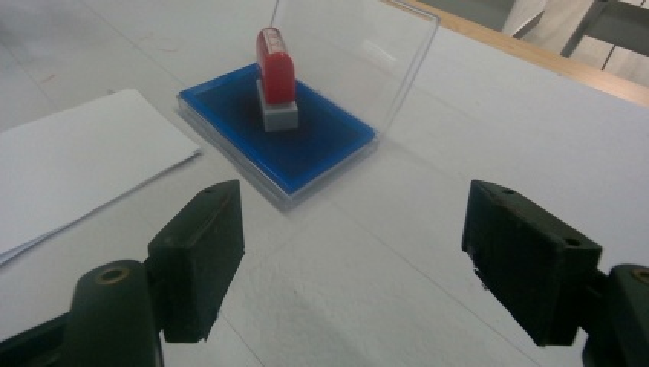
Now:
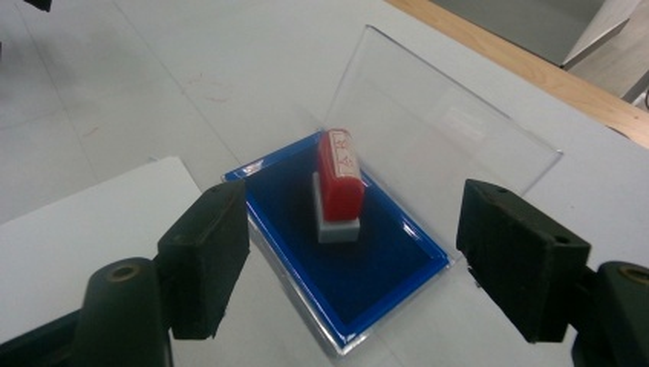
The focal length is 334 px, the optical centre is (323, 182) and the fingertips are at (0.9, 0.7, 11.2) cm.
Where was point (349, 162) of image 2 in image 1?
[280, 45]
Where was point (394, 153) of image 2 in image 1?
[327, 74]
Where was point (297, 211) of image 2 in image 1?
[246, 113]
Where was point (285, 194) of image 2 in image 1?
[234, 103]
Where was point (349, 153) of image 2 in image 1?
[280, 40]
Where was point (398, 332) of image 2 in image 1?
[339, 191]
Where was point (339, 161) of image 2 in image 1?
[271, 45]
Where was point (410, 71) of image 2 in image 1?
out of view
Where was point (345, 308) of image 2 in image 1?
[291, 169]
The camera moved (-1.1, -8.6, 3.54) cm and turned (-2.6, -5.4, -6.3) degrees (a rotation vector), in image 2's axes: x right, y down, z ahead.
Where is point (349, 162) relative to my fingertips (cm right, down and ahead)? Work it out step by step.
Match in image 1: (280, 45)
Lens distortion: small
Without the rotation = (280, 45) rotated by (2.6, 5.4, 6.3) degrees = (327, 26)
Shift in y = 26 - 162 = -136 px
Pixels from centre = 26 - 182 = -156 px
Depth = (focal length · move down - pixels from centre · move ahead) / shift = (334 · (-8.6) - (-156) · 3.54) / (-136) = (-2872.4 - (-552.24)) / (-136) = -2320.16 / (-136) = 17.1 cm
Right of the camera = (x - centre x) · depth / focal length = (349 - 323) · 17.1 / 334 = 1.3 cm
Down from the camera = (y - centre y) · depth / focal length = (162 - 182) · 17.1 / 334 = -1.0 cm
Offset = (right, down, depth) - fingertips = (1.3, -1.0, 17.1) - (0.9, 0.7, 11.2) = (0.4, -1.7, 5.9) cm
Would closing now pinch that exact spot? no
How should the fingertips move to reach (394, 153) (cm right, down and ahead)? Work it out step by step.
Match in image 1: (327, 74)
Lens distortion: small
Without the rotation = (327, 74) rotated by (2.6, 5.4, 6.3) degrees = (372, 59)
Shift in y = 59 - 153 = -94 px
Pixels from centre = 59 - 182 = -123 px
Depth = (focal length · move down - pixels from centre · move ahead) / shift = (334 · (-8.6) - (-123) · 3.54) / (-94) = (-2872.4 - (-435.42)) / (-94) = -2436.98 / (-94) = 25.9 cm
Right of the camera = (x - centre x) · depth / focal length = (394 - 323) · 25.9 / 334 = 5.5 cm
Down from the camera = (y - centre y) · depth / focal length = (153 - 182) · 25.9 / 334 = -2.2 cm
Offset = (right, down, depth) - fingertips = (5.5, -2.2, 25.9) - (0.9, 0.7, 11.2) = (4.6, -2.9, 14.7) cm
Would closing now pinch that exact spot? no
